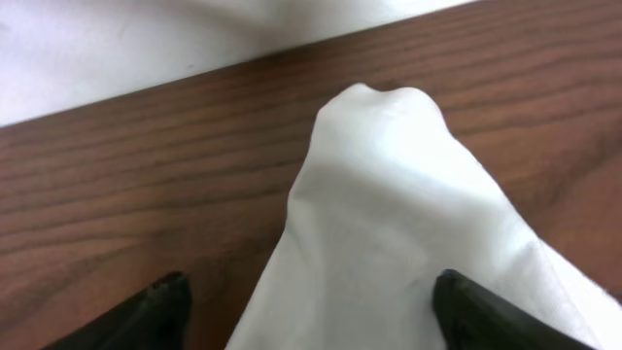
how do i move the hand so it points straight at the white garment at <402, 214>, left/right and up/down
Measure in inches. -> 1.2 in right, 0.6 in up.
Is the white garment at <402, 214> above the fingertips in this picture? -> Yes.
